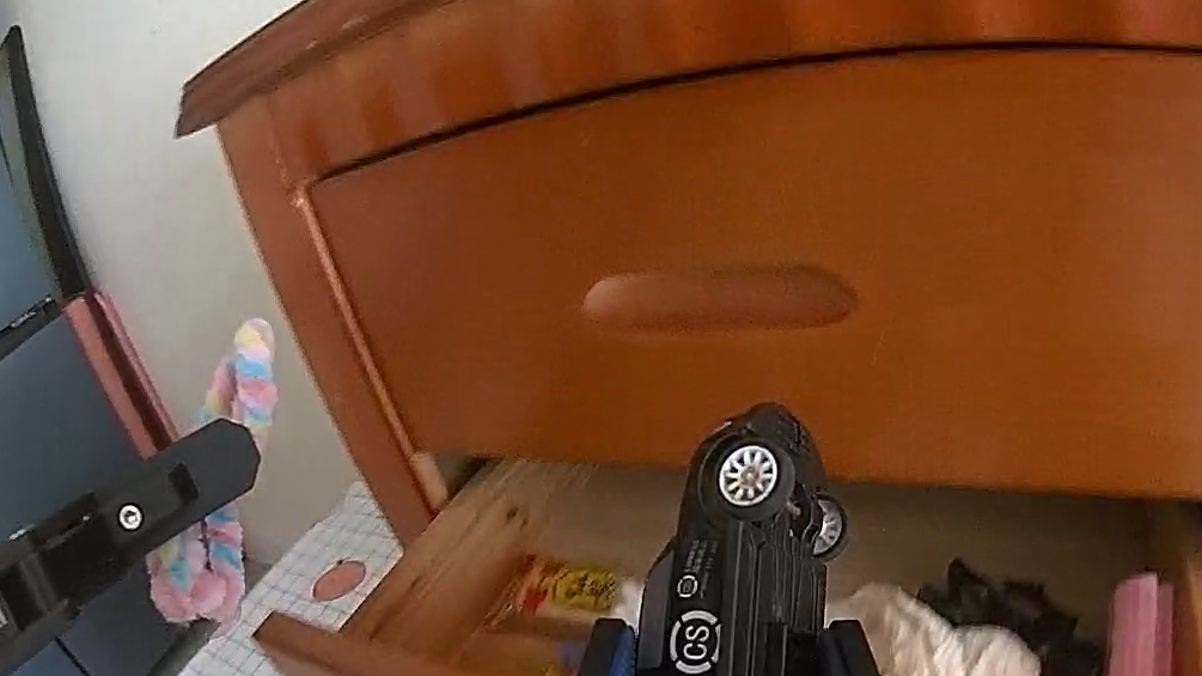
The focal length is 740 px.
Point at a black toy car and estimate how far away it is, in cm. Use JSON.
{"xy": [739, 633], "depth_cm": 10.9}
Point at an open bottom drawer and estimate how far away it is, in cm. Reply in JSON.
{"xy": [420, 669], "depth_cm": 24.3}
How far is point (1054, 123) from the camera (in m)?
0.182
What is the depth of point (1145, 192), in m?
0.181
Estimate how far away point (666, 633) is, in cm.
11.2
